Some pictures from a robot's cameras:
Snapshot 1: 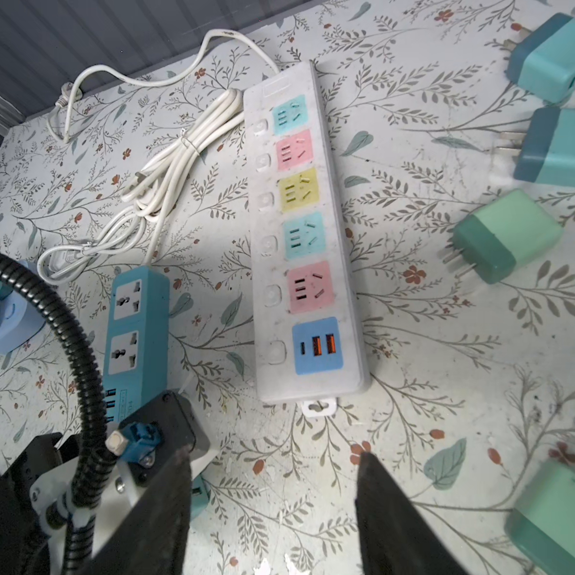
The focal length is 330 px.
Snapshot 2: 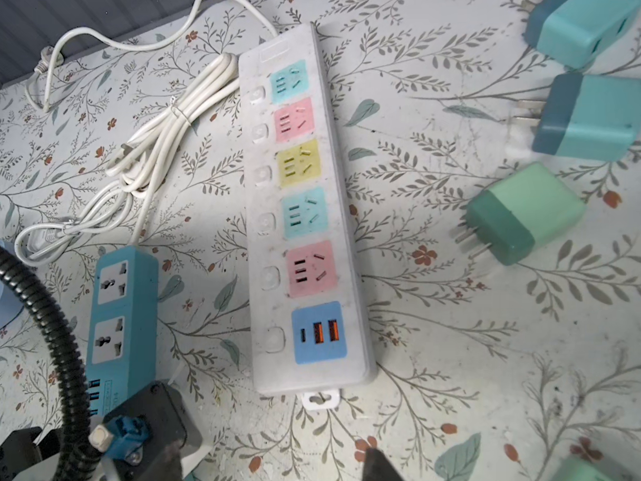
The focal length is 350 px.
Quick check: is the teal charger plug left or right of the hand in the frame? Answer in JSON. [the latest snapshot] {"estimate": "right"}
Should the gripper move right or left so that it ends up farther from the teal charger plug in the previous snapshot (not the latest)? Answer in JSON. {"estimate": "left"}
